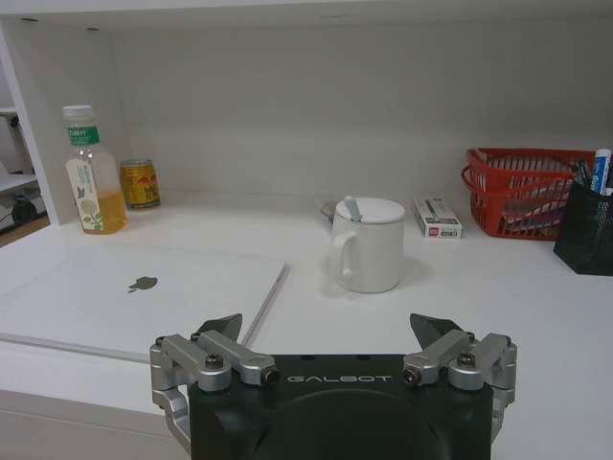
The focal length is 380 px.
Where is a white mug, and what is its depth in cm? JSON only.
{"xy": [367, 245], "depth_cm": 43.7}
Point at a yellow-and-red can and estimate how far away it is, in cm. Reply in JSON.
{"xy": [140, 185], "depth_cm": 71.3}
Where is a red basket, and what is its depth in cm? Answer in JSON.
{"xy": [522, 191], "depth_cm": 55.8}
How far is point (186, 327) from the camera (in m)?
0.385
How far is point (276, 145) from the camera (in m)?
0.785
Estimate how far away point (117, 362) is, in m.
0.352
